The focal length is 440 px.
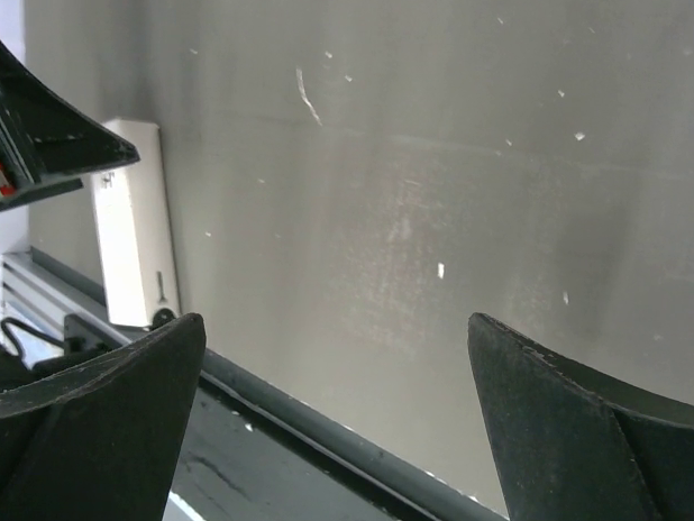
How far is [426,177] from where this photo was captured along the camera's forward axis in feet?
0.769

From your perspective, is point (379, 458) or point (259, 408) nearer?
point (379, 458)

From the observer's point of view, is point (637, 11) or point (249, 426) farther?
point (249, 426)

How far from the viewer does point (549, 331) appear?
0.677 ft

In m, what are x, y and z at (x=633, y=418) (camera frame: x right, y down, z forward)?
(0.044, 0.024, 0.067)

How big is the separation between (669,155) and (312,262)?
0.193m

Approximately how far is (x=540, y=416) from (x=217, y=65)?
315 millimetres

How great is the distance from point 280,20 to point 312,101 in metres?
0.060

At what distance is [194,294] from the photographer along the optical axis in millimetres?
363

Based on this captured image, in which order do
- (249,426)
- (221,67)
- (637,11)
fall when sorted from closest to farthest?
(637,11)
(221,67)
(249,426)

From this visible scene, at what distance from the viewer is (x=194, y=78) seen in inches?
13.14

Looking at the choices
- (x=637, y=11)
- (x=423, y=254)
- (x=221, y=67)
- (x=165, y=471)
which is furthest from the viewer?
(x=221, y=67)

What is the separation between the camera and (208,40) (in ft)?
1.053

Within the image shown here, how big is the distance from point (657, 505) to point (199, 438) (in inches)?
14.70

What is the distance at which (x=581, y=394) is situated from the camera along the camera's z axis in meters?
0.082

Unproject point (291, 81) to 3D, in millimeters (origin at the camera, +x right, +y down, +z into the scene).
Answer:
(-35, -114, 280)

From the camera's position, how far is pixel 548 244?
0.203 metres

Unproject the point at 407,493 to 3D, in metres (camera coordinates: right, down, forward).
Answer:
(0.038, 0.146, 0.273)

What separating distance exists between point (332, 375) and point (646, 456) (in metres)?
0.234

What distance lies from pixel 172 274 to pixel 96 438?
0.305 m

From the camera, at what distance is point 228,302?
0.339 meters

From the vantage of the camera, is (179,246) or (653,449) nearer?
(653,449)

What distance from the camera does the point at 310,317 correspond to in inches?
11.48
